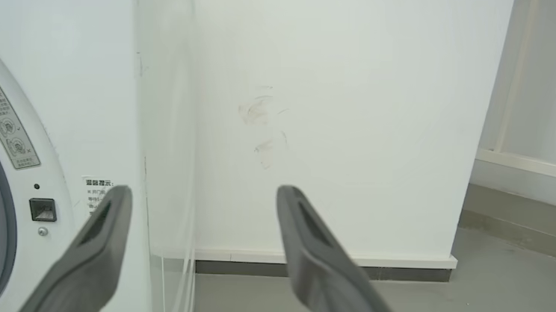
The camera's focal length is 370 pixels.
Question: From the viewpoint of this shot, is pixel (x=509, y=219) under 60 centimeters away? Return a boolean.
Answer: false

Question: Which is at less depth: pixel (x=482, y=173) or pixel (x=413, y=28)?
Answer: pixel (x=413, y=28)

Question: Pixel (x=477, y=289) from pixel (x=509, y=219), distance?
Answer: 40.9 centimeters

Question: Depth reading at pixel (x=477, y=289)?
Answer: 107.4 centimeters

Question: Is it more than 16 centimeters from the camera to pixel (x=19, y=194)? Return a boolean.
Answer: true

Question: Report the point-to-point distance between pixel (x=482, y=173) and pixel (x=392, y=245).
Answer: 71.9 centimeters

